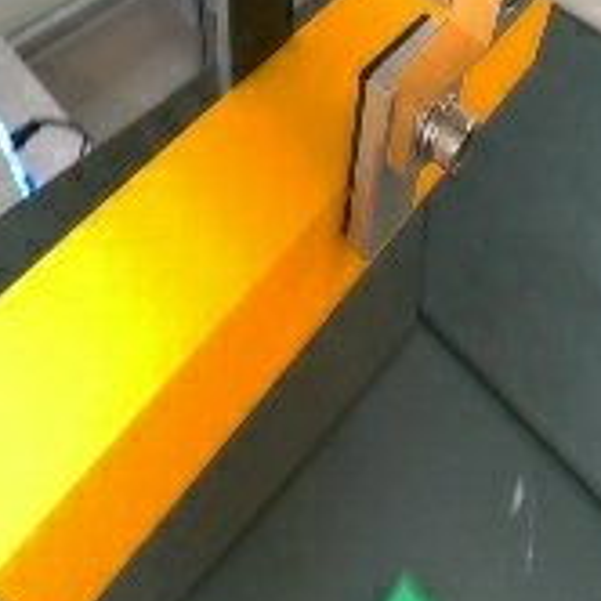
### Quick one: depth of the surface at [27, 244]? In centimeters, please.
29.4

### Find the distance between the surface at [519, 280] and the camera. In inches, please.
16.0

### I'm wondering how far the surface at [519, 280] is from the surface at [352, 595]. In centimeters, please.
19.8

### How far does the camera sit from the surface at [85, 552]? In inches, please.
4.6

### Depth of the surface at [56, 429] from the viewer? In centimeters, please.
10.9

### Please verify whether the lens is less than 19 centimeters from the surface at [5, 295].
yep

